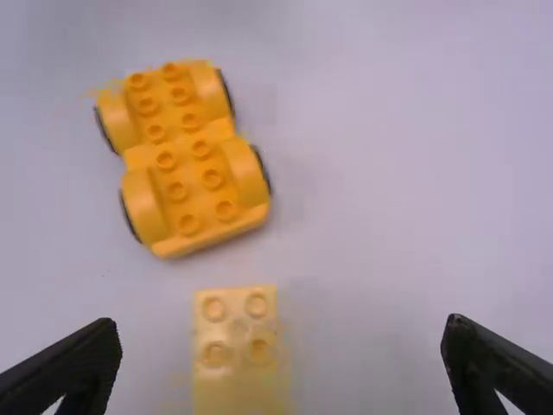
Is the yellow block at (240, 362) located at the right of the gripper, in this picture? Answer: no
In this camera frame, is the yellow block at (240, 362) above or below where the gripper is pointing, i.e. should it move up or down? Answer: down
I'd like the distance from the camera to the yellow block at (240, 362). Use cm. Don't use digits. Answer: twelve centimetres
